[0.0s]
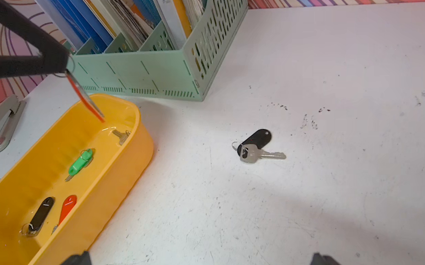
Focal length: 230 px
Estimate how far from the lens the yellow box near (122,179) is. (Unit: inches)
11.3 in
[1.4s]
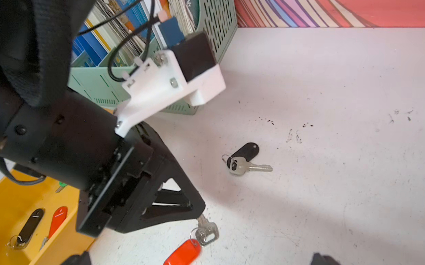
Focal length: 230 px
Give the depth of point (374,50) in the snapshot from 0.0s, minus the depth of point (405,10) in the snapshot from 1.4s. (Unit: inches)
-2.5 in
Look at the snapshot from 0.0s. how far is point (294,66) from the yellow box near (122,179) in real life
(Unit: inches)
11.7 in
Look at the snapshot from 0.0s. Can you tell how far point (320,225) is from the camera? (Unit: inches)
8.7 in
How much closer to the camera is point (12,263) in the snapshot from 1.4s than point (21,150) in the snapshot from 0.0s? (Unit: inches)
6.5 in
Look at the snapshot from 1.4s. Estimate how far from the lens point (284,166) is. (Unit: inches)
11.4 in
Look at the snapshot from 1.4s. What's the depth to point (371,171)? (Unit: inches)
10.3 in
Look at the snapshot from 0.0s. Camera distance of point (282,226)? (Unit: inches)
9.1 in
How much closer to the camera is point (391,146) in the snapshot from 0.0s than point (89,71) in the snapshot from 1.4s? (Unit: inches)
6.4 in
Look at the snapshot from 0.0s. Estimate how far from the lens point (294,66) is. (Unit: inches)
14.4 in
